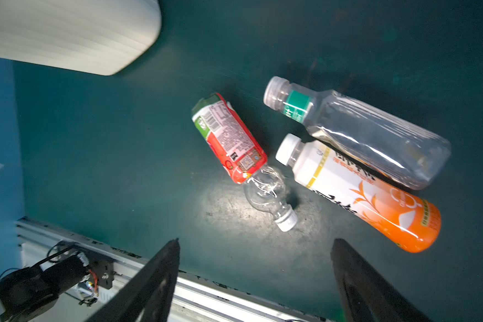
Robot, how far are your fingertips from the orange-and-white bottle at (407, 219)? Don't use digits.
Twenty centimetres.
